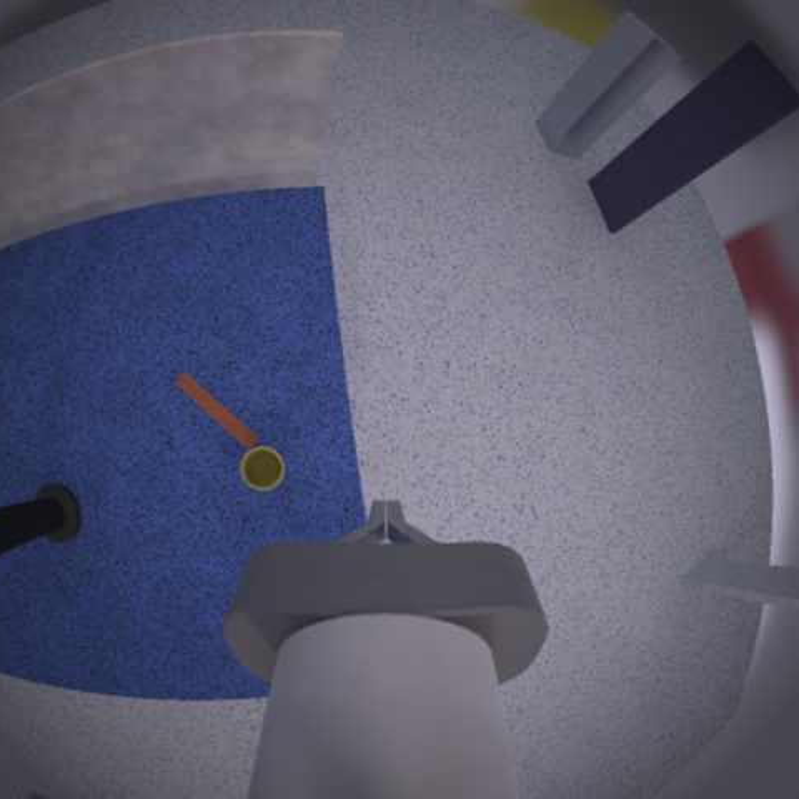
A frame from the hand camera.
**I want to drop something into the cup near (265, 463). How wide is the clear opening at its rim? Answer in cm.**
4.7 centimeters.

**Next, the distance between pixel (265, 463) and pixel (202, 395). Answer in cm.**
12.9 centimeters.

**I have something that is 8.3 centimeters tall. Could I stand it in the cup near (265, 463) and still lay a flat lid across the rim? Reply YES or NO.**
NO.

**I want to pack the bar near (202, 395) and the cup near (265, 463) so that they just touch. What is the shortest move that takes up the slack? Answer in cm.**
0.9 centimeters.

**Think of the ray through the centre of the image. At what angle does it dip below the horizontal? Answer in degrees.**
72°.

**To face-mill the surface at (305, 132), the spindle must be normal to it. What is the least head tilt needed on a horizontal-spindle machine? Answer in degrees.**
0°.

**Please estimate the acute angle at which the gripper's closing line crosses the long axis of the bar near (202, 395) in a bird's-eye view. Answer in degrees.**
38°.

